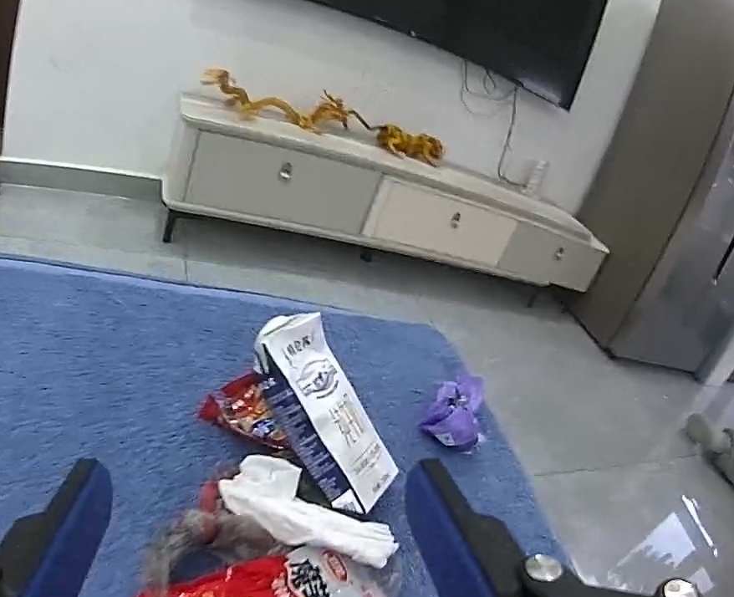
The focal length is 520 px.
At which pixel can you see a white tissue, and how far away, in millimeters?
(309, 509), 288 millimeters

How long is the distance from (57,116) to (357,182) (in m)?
1.038

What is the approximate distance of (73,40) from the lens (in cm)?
130.8

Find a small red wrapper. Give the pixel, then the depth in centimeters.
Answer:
[237,410], 35.0 centimeters

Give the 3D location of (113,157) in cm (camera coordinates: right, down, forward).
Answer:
(-85.4, -50.5, 157.2)

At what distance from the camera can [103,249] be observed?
52.92 inches

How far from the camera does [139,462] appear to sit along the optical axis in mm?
303

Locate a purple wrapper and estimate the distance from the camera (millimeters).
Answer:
[451,410], 424 millimeters

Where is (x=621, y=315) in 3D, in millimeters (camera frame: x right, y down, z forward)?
(1144, 58, 2090)

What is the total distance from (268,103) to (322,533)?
1511mm

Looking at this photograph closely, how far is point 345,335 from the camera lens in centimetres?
53.1

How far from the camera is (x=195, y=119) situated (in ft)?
4.346

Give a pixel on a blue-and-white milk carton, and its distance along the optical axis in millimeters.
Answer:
(325, 410), 322 millimeters

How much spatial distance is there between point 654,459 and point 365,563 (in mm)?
1718

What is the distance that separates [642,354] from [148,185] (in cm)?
223.2

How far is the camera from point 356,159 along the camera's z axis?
156.7cm

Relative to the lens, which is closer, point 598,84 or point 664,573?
point 664,573

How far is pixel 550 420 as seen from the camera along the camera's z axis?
1498 mm

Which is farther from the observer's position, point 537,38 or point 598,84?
point 598,84

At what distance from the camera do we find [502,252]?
6.497ft

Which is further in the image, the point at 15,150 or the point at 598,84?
the point at 598,84
